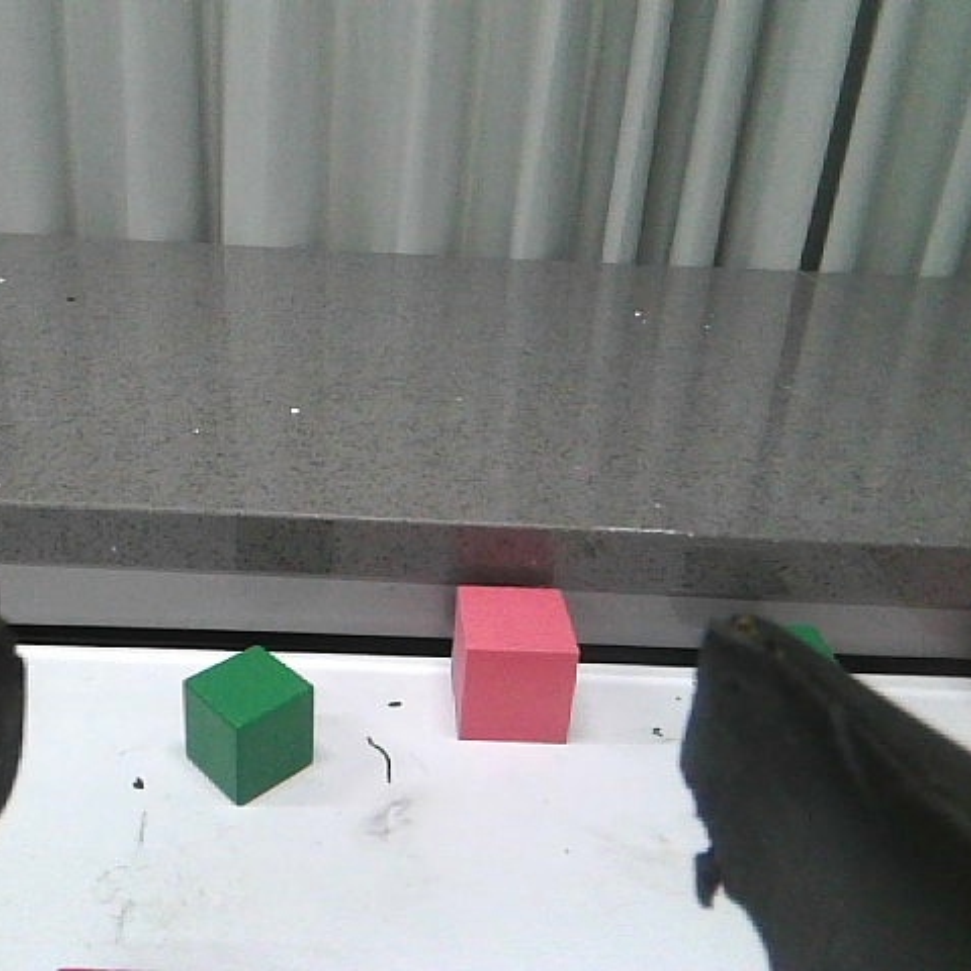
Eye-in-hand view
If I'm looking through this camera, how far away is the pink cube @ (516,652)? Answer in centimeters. It's roughly 51.1 centimeters from the lens.
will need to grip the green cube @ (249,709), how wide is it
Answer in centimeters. I'd put it at 7.4 centimeters.
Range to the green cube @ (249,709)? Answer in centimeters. 47.9 centimeters.
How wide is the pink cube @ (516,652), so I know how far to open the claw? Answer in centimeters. 6.4 centimeters, roughly.
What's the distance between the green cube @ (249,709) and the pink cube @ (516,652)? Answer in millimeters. About 138 millimeters, straight-line.
